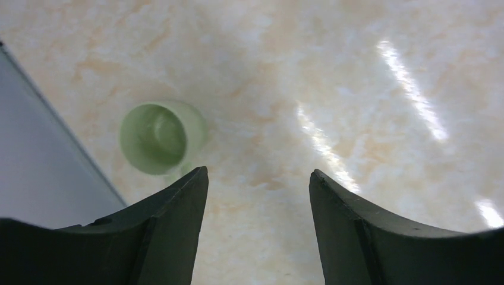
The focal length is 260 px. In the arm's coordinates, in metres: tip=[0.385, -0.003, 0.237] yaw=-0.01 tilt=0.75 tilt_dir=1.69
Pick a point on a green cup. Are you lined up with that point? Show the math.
Green cup: at (163, 133)
Going straight down, the gripper lands at: (274, 136)
Gap right in the image ≈ -0.164 m
Gap up in the image ≈ 0.000 m
Image right, in the arm's axes = (cos(yaw), sin(yaw)) = (cos(-0.01), sin(-0.01)) = (1.000, -0.010)
Image up, in the arm's axes = (-sin(yaw), cos(yaw)) = (0.010, 1.000)
Move = gap right × image right + gap up × image up = -0.164 × (1.000, -0.010) + 0.000 × (0.010, 1.000) = (-0.164, 0.002) m
Goal = tip + move = (0.385, -0.003) + (-0.164, 0.002) = (0.221, -0.001) m
Length of the move = √((-0.164)² + 0.002²) = 0.164 m
Lined up (within 0.02 m)? 0.164 ≥ 0.02, so no
